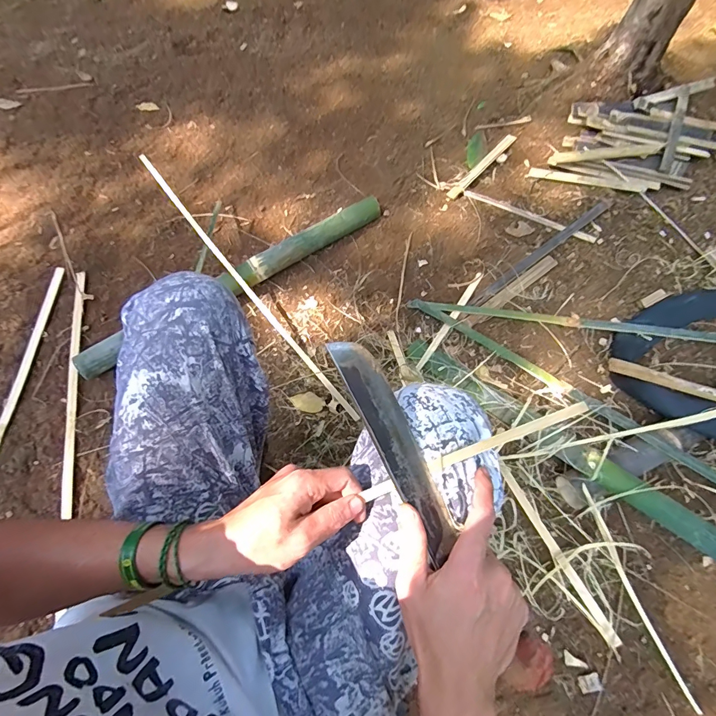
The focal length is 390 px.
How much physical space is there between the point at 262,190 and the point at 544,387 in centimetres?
86.9

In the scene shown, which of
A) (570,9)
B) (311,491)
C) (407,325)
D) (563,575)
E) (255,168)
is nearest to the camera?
(311,491)

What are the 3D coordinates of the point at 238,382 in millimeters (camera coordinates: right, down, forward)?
(-135, 27, 443)

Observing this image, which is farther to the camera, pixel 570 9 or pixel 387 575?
pixel 570 9

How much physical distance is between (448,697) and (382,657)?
95 millimetres

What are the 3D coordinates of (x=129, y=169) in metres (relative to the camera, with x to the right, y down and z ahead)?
(-0.647, -0.533, 1.116)

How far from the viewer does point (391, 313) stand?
0.903 meters

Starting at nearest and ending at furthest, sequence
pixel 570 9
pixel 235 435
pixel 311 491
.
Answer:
pixel 311 491, pixel 235 435, pixel 570 9

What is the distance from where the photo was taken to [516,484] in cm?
74.9

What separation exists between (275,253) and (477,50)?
1002mm

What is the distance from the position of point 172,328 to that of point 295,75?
1235mm

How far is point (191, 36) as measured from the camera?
1389 mm

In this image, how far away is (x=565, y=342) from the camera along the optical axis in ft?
2.792

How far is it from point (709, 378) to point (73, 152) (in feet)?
5.623

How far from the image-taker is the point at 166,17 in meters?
1.429

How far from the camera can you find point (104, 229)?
1.026 meters

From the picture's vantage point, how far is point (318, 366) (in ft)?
2.742

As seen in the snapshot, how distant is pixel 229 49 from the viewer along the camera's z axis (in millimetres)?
1344

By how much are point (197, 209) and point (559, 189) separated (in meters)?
0.931

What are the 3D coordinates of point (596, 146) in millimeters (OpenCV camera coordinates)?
(571, -506, 943)

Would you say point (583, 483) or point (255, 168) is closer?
point (583, 483)

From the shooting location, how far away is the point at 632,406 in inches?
32.17

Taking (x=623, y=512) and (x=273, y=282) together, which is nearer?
(x=623, y=512)
